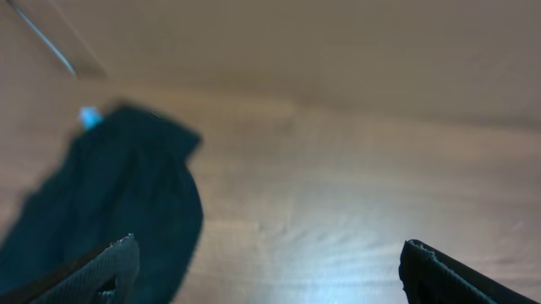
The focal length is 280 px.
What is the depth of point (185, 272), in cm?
37.1
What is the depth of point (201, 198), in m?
0.426
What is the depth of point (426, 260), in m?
0.080
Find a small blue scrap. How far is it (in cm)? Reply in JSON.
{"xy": [89, 116], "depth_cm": 49.0}
